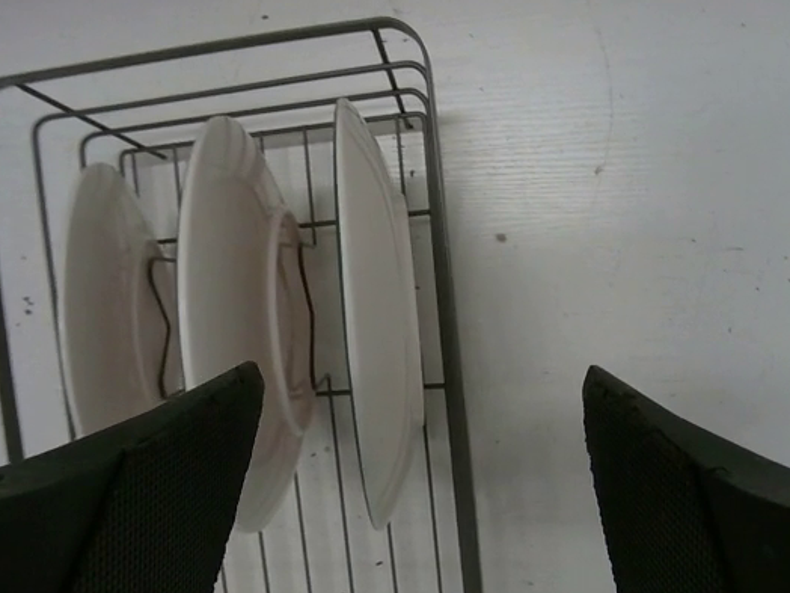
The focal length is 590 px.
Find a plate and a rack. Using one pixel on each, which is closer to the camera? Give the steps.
Plate: at (373, 237), depth ≈ 21.0 cm
Rack: at (318, 590), depth ≈ 42.0 cm
Comparison: 21.0 < 42.0
Closer: plate
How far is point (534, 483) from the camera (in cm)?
39.2
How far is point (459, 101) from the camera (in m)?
0.380
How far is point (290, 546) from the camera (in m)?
0.420
